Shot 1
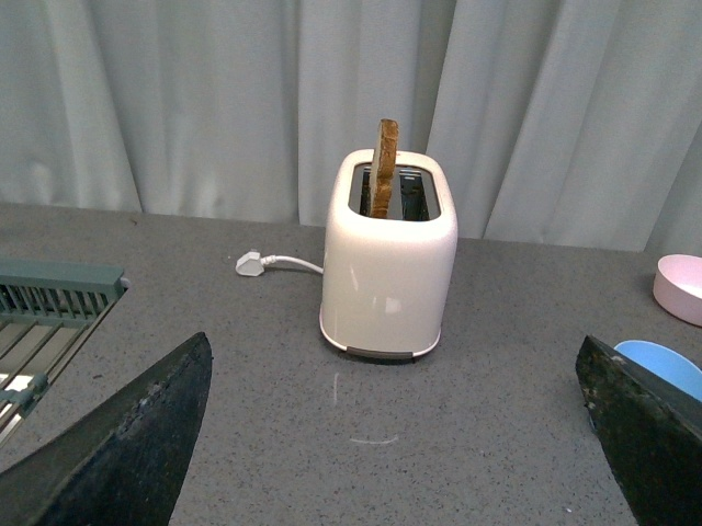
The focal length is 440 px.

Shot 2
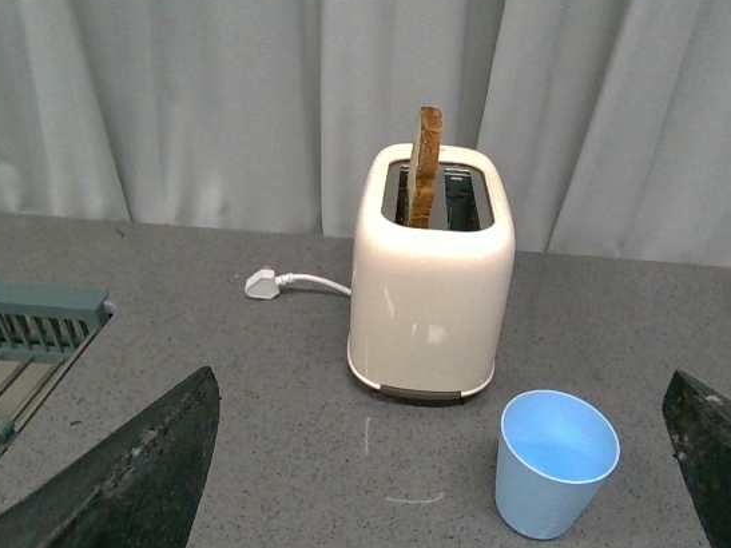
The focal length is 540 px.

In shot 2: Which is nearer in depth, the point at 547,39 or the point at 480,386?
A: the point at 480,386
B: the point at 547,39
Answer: A
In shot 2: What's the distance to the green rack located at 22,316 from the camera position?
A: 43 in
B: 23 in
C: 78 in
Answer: B
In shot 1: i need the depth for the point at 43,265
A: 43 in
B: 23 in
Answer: B
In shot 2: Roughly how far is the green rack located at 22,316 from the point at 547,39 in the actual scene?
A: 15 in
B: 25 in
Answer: B
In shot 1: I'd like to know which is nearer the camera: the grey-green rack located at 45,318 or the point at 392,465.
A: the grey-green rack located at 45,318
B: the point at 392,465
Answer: B
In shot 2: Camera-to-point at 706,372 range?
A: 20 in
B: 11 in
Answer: A
